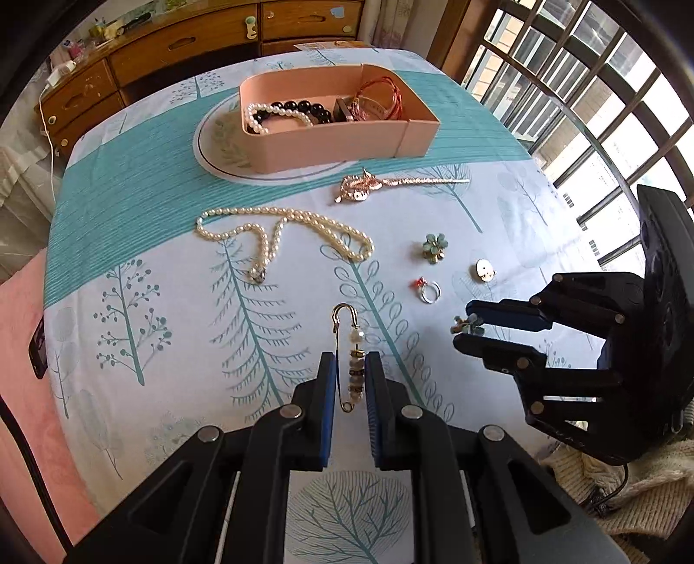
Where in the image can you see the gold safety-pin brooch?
(350, 360)

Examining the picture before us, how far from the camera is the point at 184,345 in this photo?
16.3 centimetres

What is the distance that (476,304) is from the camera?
6.38 inches

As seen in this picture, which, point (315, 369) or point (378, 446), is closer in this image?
point (378, 446)

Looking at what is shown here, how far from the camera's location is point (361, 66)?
0.754 feet

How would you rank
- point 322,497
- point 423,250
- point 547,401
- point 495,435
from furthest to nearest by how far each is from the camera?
1. point 423,250
2. point 322,497
3. point 547,401
4. point 495,435

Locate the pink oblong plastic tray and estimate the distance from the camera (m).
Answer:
(330, 143), 0.202 m

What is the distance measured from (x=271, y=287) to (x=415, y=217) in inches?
5.27

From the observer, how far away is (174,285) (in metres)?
0.174

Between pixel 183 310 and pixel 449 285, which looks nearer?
pixel 183 310

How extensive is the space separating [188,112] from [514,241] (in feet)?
1.364

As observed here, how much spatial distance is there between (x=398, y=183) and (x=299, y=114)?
0.135 m

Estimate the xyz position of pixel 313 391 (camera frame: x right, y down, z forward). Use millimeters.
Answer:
(-11, 35, 92)

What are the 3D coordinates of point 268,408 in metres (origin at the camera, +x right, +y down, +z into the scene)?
(-0.051, 0.076, 0.160)

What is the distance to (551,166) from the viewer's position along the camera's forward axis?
4.351 ft

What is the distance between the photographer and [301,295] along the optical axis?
18.6 cm

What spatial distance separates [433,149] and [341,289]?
0.658 feet

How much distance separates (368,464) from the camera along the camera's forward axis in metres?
0.156

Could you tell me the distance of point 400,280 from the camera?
199 mm
